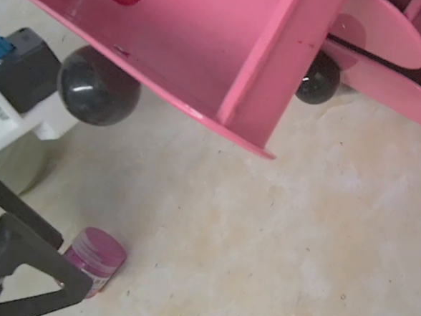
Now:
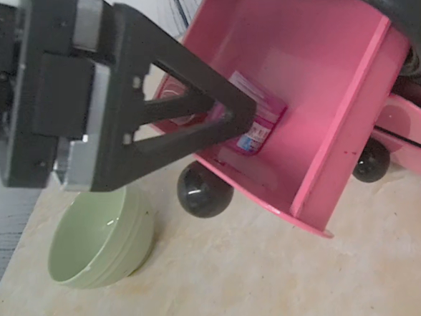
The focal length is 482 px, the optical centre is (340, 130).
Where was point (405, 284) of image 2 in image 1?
[348, 225]
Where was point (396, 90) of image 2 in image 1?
out of view
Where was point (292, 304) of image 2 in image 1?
[212, 240]
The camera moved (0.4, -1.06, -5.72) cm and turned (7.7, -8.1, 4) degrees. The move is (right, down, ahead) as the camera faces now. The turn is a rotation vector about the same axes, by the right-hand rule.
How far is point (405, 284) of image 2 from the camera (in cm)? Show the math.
Same point in image 1: (348, 225)
Lens distortion: small, but non-square pixels can throw off triangulation
Depth by eye: about 31.9 cm
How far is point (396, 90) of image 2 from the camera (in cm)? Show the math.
Same point in image 1: out of view, so can't triangulate
Depth by eye: about 24.8 cm
